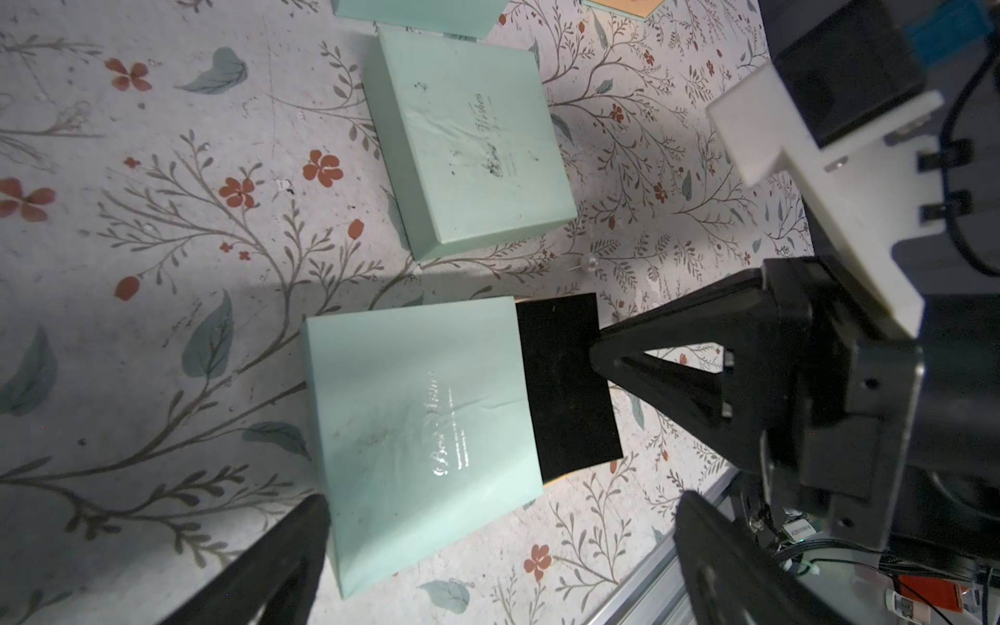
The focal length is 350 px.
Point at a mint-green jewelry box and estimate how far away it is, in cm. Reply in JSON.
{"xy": [456, 96], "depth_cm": 16.8}
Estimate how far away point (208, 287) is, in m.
0.138
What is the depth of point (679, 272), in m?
0.322
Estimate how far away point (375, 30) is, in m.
0.188
